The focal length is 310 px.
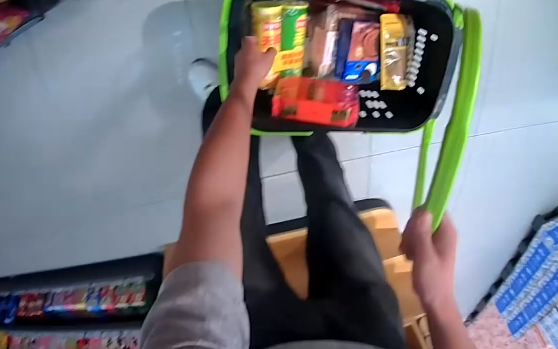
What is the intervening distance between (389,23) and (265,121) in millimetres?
376

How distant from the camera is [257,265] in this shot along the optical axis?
1.744 ft

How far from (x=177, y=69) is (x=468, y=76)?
0.917 m

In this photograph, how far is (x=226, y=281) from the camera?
27.8 cm

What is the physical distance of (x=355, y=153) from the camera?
1.286 meters

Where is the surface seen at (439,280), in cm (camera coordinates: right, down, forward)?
(17.6, 11.6, 29.5)

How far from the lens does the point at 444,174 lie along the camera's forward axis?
277mm

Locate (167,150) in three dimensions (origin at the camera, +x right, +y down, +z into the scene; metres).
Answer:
(-0.407, -0.089, 1.083)

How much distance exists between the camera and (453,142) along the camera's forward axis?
25.7cm

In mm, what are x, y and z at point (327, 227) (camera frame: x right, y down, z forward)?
(101, 112, 645)

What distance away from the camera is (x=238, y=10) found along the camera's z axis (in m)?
0.538

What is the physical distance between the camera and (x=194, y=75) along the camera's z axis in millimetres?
937

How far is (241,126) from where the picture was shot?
17.60 inches

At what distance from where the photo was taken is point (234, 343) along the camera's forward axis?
23.7cm

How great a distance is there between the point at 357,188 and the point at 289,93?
0.787 meters
